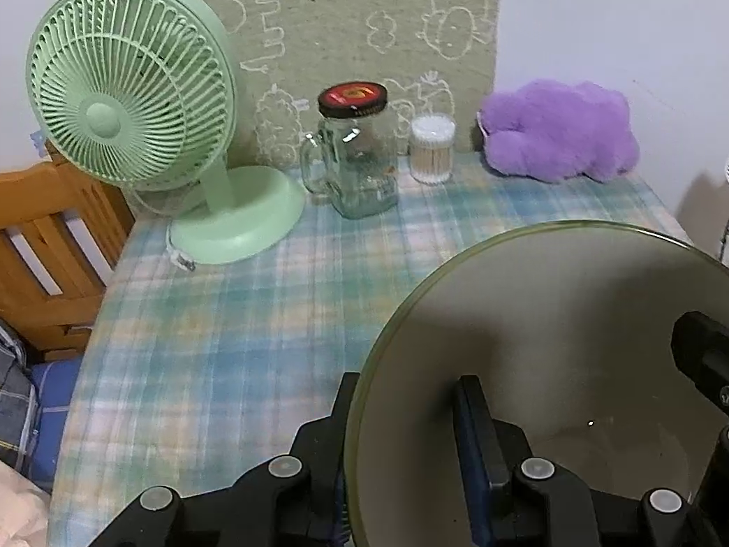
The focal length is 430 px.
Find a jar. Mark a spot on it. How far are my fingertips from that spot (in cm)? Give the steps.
Where the fingertips would meet: pixel (407, 385), depth ~ 13.1 cm
Jar: pixel (355, 147), depth ~ 41.7 cm
Forward = object depth - fingertip depth = 41.7 - 13.1 = 28.6 cm
Right of the fingertips ~ -5.3 cm
Down from the fingertips ~ -16.2 cm
Straight-line distance = sqrt(forward**2 + right**2 + down**2) = sqrt(28.6**2 + (-5.3)**2 + (-16.2)**2) = 33.3 cm
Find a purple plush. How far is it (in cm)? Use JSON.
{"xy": [549, 131], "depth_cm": 49.7}
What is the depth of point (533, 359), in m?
0.130
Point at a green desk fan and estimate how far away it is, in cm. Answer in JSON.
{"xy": [130, 61], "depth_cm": 23.4}
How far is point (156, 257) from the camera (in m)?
0.452
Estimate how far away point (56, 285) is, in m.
0.622
